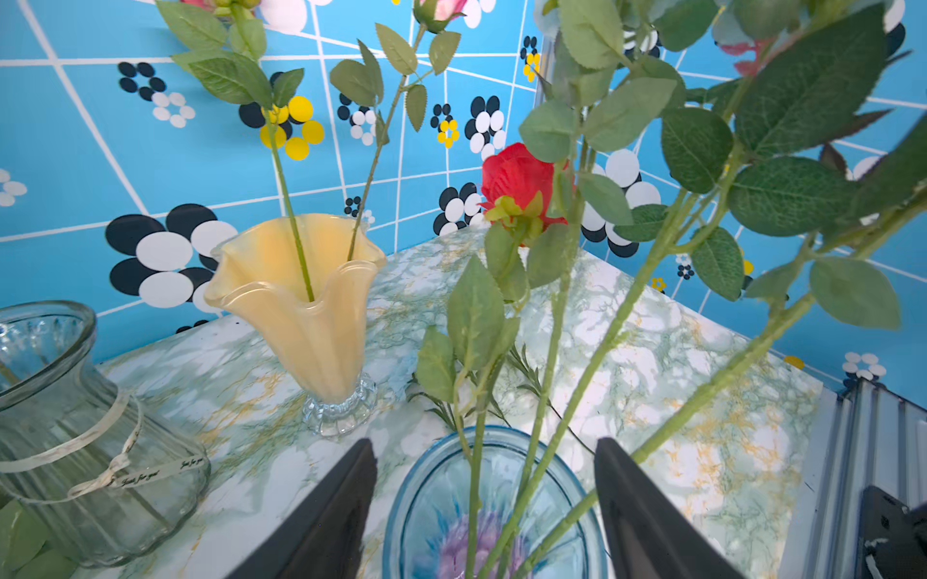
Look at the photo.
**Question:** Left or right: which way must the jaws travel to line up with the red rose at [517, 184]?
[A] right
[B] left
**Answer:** A

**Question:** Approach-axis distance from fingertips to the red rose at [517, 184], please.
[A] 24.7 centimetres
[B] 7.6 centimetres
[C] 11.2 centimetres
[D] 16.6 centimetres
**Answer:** D

